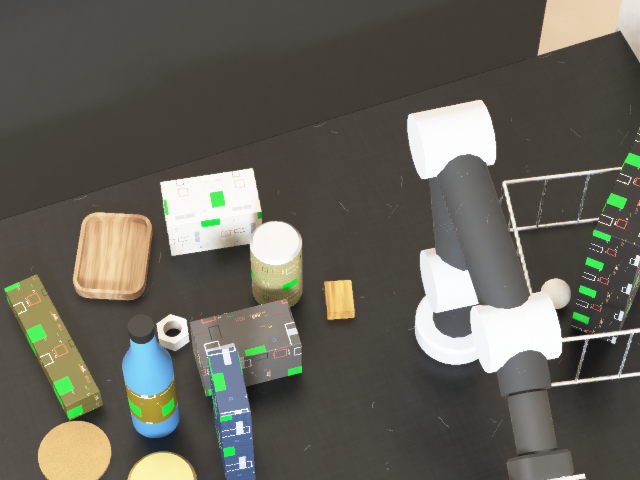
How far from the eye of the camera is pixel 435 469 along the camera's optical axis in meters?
2.17

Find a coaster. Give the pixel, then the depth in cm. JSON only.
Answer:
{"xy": [74, 452], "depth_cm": 218.0}

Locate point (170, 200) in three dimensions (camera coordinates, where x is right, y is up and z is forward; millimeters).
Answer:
(-196, 52, 2298)

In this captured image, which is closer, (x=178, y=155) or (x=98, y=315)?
(x=98, y=315)

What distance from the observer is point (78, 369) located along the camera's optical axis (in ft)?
7.22

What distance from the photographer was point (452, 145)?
2023mm

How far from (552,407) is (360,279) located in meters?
0.31

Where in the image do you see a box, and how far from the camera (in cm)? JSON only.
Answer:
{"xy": [53, 347], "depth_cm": 221.9}

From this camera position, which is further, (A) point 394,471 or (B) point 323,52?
(B) point 323,52

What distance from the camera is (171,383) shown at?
211.2cm

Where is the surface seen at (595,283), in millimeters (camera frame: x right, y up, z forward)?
(342, -54, 2176)

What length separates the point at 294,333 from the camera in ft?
7.18

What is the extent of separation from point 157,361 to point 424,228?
0.48 metres

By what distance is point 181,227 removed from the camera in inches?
90.03

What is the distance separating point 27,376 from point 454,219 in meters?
0.60

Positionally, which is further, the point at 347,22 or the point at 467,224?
the point at 347,22

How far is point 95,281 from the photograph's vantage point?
2315mm

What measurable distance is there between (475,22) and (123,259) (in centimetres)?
80.6

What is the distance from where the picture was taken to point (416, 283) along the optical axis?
2318 mm
